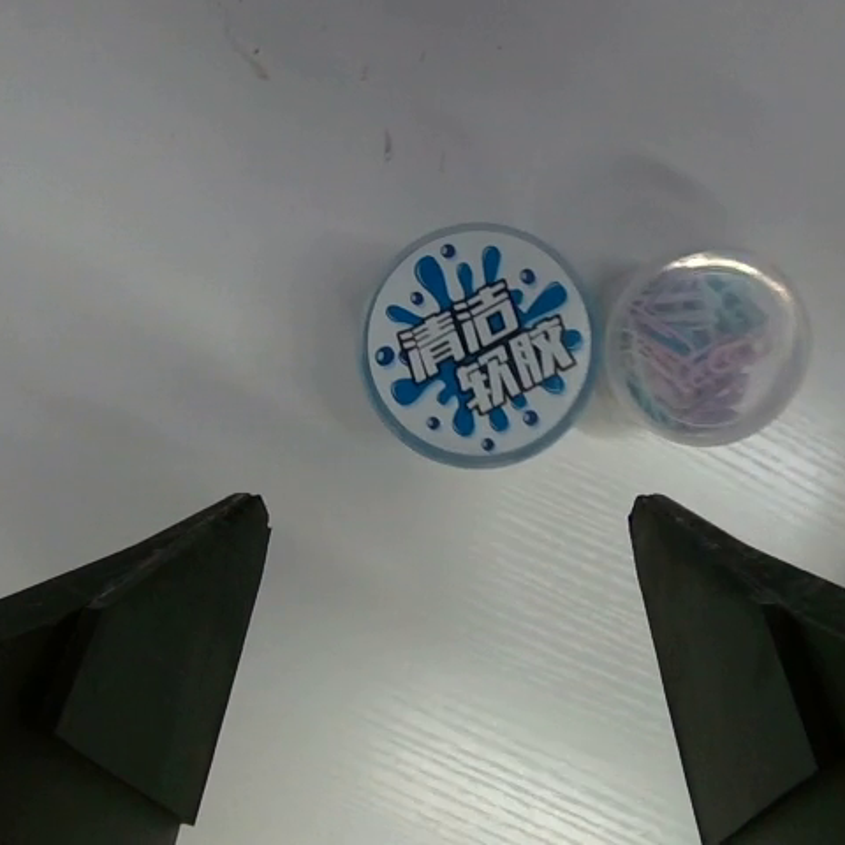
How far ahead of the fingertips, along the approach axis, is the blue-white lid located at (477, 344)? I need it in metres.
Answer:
roughly 0.049 m
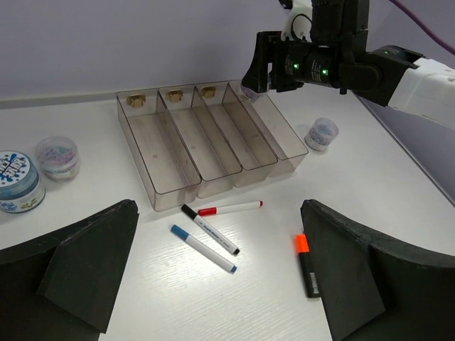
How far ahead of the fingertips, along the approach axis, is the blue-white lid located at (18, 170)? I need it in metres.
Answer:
roughly 0.156 m
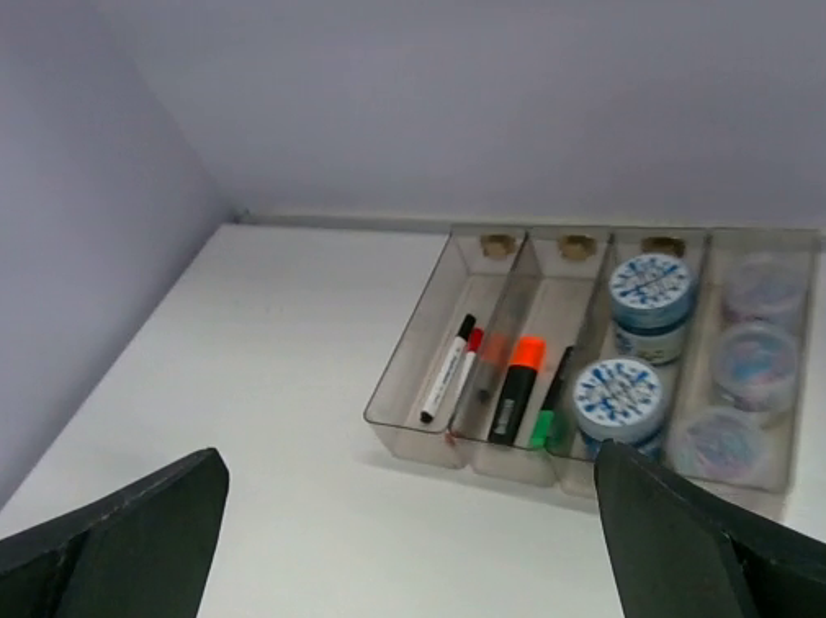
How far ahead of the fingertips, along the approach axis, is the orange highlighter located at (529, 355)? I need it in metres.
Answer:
roughly 0.296 m
